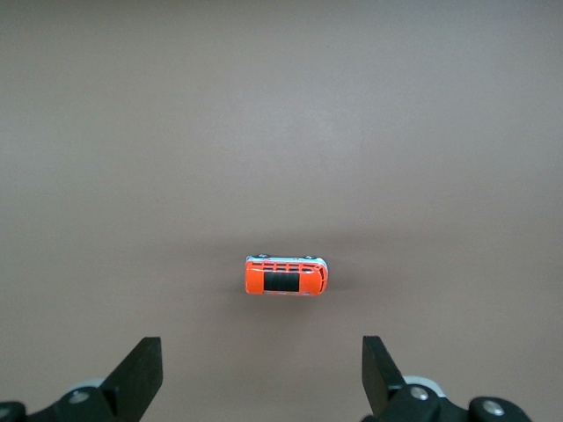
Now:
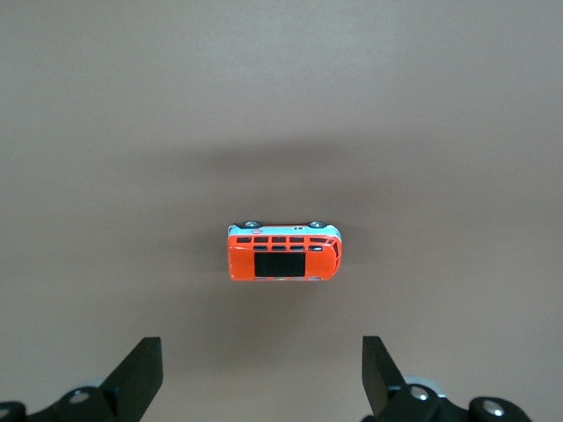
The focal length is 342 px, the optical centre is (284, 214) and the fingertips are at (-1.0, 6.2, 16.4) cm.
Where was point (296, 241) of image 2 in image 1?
[293, 265]
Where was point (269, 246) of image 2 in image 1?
[274, 268]
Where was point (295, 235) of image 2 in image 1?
[293, 262]
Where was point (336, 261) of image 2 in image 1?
[322, 282]
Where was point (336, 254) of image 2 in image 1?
[322, 277]
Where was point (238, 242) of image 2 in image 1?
[253, 265]
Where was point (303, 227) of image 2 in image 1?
[299, 258]
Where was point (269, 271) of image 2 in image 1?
[273, 286]
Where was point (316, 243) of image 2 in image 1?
[307, 267]
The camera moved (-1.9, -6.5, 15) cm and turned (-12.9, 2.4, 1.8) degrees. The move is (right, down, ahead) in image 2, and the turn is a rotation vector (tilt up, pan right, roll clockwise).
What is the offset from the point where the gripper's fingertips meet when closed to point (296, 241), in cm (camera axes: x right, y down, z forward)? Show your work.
Match in image 1: (293, 265)
Lens distortion: small
With the camera's turn undone = (293, 265) rotated by (12.9, -2.4, -1.8) degrees = (279, 187)
Shift in y = 187 - 241 = -54 px
Pixels from centre = 187 - 214 = -27 px
Depth = (focal length * move down - pixels from centre * move ahead) / shift = (342 * (-6.5) - (-27) * 15) / (-54) = (-2223 - (-405)) / (-54) = -1818 / (-54) = 33.7 cm
Right of the camera = (x - centre x) * depth / focal length = (296 - 284) * 33.7 / 342 = 1.2 cm
Down from the camera = (y - centre y) * depth / focal length = (241 - 214) * 33.7 / 342 = 2.7 cm
Offset = (right, down, depth) - fingertips = (1.2, 2.7, 33.7) - (-1.0, 6.2, 16.4) = (2.2, -3.5, 17.3) cm
Would the fingertips close on that exact spot? no
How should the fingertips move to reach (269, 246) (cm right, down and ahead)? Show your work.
Match in image 1: (274, 268)
Lens distortion: small
With the camera's turn undone = (274, 268) rotated by (12.9, -2.4, -1.8) degrees = (260, 191)
Shift in y = 191 - 246 = -55 px
Pixels from centre = 191 - 214 = -23 px
Depth = (focal length * move down - pixels from centre * move ahead) / shift = (342 * (-6.5) - (-23) * 15) / (-55) = (-2223 - (-345)) / (-55) = -1878 / (-55) = 34.1 cm
Right of the camera = (x - centre x) * depth / focal length = (269 - 284) * 34.1 / 342 = -1.5 cm
Down from the camera = (y - centre y) * depth / focal length = (246 - 214) * 34.1 / 342 = 3.2 cm
Offset = (right, down, depth) - fingertips = (-1.5, 3.2, 34.1) - (-1.0, 6.2, 16.4) = (-0.5, -3.0, 17.7) cm
Would the fingertips close on that exact spot? no
